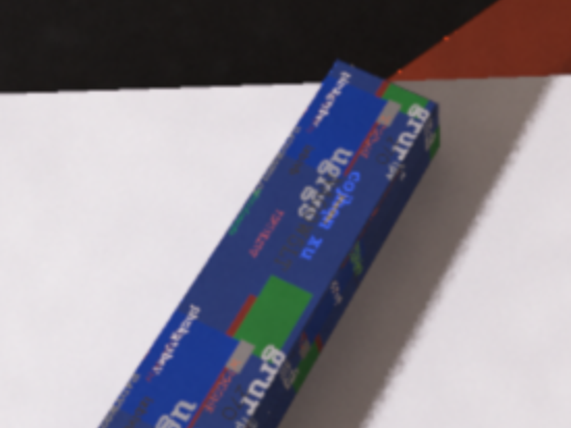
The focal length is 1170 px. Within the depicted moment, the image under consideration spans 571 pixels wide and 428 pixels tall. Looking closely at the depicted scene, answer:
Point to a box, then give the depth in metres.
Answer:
(246, 333), 0.406 metres

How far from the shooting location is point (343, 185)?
1.392 ft

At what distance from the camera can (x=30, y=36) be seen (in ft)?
3.147

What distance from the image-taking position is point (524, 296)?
0.434 m

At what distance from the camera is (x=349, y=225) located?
0.417 meters
